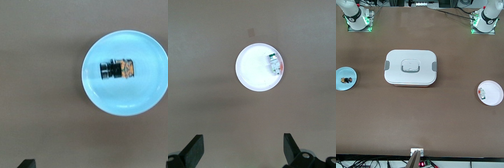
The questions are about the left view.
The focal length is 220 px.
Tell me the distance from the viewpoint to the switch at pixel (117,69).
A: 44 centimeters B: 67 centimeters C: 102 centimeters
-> A
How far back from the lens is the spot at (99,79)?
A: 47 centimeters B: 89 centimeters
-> A
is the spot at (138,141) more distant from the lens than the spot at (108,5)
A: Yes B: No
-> A
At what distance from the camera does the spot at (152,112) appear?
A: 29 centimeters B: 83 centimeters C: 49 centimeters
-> C
